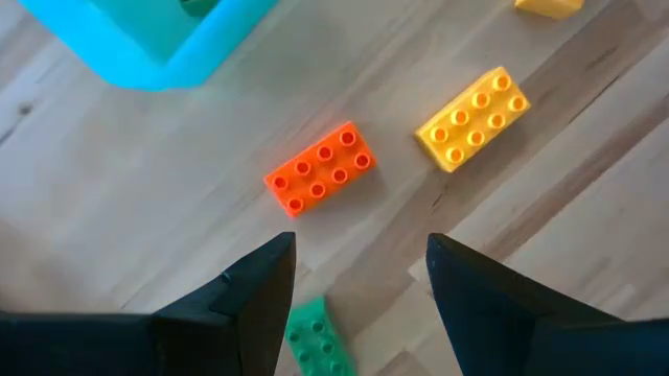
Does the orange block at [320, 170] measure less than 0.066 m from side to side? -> Yes.
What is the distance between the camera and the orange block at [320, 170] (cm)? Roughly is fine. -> Approximately 21 cm.
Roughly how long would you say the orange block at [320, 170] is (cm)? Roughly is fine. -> Approximately 6 cm.
